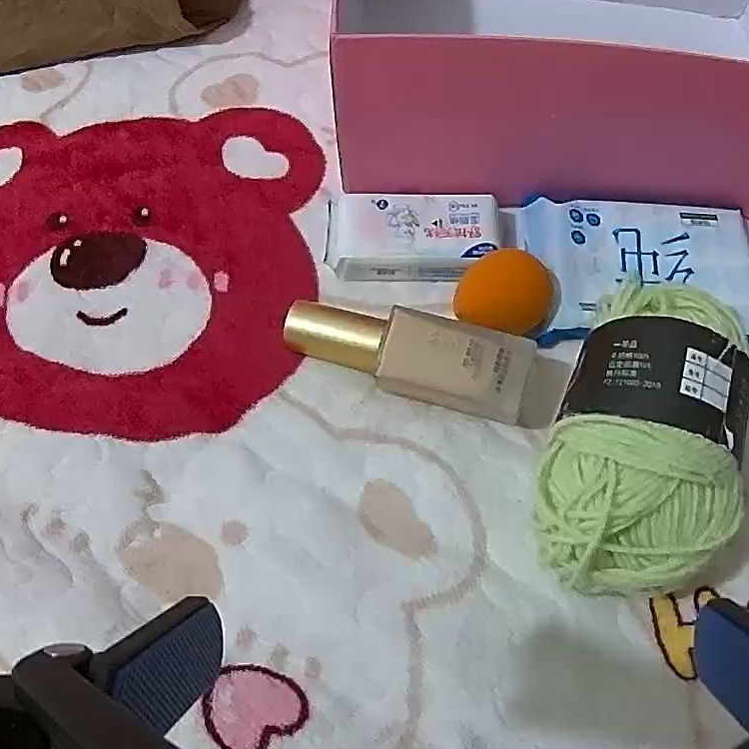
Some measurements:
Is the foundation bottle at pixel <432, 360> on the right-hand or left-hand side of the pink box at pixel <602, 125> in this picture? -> left
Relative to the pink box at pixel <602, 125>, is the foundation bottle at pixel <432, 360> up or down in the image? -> down
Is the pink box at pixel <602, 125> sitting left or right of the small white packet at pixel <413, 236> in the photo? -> right
